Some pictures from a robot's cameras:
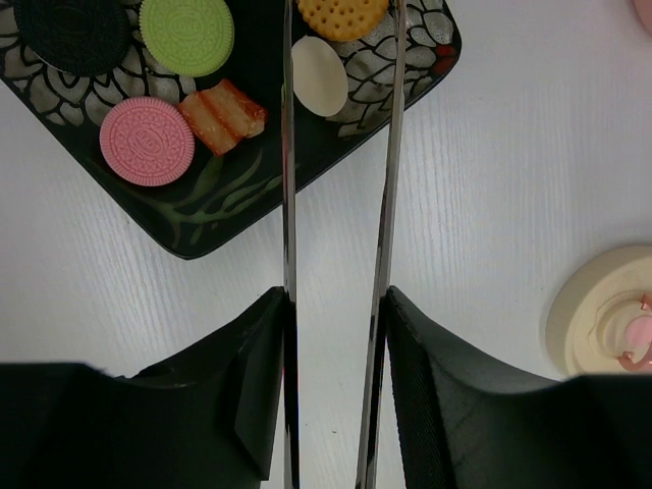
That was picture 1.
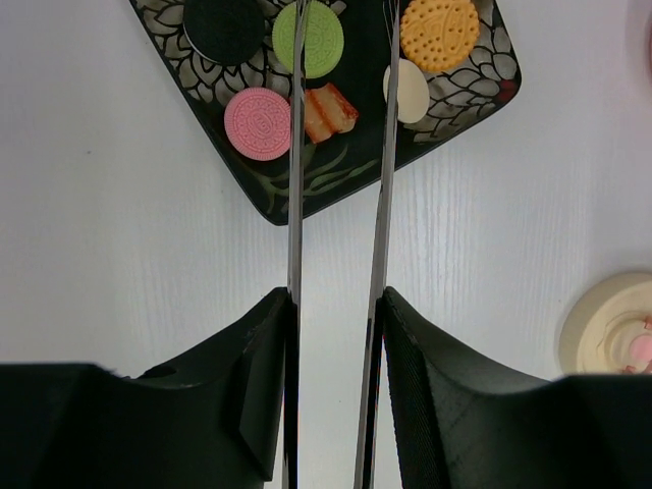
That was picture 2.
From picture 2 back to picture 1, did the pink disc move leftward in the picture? Yes.
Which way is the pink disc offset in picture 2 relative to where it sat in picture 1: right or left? Right.
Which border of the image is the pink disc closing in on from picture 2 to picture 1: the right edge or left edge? Left edge.
